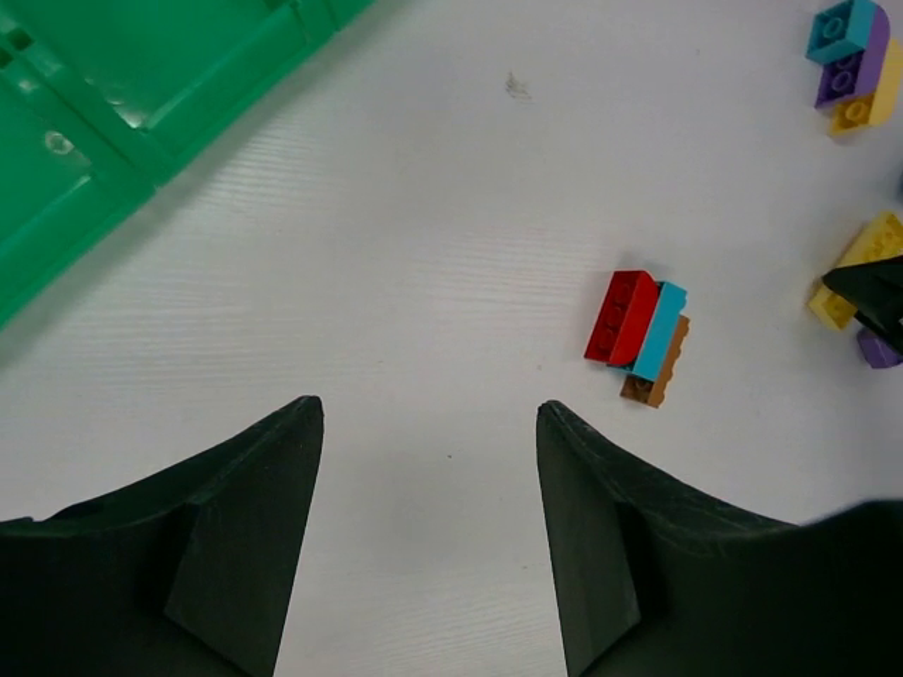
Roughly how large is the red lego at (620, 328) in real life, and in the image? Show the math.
Actual span ~ 6.1 cm
Endpoints: (608, 363), (641, 272)
Apparent span = sqrt((641 - 608)**2 + (363 - 272)**2) = 97 px
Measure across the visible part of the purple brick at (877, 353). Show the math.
Actual span ~ 3.4 cm
Endpoints: (857, 336), (892, 366)
Apparent span = sqrt((892 - 857)**2 + (366 - 336)**2) = 46 px
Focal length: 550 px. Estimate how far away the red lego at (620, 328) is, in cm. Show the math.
Depth = focal length * actual span / apparent span = 550 * 6.1 / 97 = 34.6 cm
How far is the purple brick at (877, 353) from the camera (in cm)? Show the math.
Depth = focal length * actual span / apparent span = 550 * 3.4 / 46 = 40.7 cm
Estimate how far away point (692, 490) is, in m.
0.085
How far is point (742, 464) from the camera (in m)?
0.425
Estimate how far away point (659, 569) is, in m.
0.062
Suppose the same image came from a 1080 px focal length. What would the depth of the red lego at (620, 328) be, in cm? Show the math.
Depth = focal length * actual span / apparent span = 1080 * 6.1 / 97 = 67.9 cm
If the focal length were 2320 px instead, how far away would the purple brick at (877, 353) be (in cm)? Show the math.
Depth = focal length * actual span / apparent span = 2320 * 3.4 / 46 = 171.5 cm
